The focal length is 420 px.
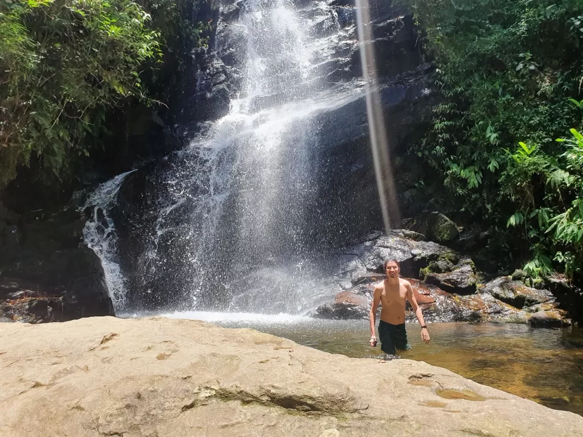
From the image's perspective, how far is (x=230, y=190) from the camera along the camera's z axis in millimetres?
13680

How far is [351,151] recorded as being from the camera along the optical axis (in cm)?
1343

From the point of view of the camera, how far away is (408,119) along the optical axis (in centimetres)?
1322

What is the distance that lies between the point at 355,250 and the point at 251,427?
10.4m

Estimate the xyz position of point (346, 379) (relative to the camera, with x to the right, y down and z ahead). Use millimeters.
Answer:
(307, 898, 2324)

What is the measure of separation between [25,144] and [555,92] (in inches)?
497

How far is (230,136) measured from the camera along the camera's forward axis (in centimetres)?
1543

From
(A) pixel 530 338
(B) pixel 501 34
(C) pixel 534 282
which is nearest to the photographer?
(A) pixel 530 338

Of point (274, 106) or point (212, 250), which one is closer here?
point (212, 250)

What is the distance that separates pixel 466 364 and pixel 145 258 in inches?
413

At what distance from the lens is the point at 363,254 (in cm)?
1172

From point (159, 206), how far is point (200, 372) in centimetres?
1231

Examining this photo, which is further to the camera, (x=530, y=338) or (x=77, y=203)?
(x=77, y=203)

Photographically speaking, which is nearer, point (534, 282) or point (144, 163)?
point (534, 282)

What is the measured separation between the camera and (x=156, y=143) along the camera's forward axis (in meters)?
16.3

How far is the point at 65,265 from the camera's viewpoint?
11.1m

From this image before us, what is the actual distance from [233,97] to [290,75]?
2.59 metres

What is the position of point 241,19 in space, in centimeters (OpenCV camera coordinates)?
(-245, -977, 2044)

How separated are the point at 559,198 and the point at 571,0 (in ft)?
19.2

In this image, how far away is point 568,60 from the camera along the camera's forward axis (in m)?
10.7

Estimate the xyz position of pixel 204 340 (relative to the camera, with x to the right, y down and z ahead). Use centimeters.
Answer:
(-65, 91, 310)

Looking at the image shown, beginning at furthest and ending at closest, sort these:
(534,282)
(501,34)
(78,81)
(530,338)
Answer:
(501,34), (78,81), (534,282), (530,338)

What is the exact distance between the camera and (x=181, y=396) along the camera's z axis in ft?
6.86
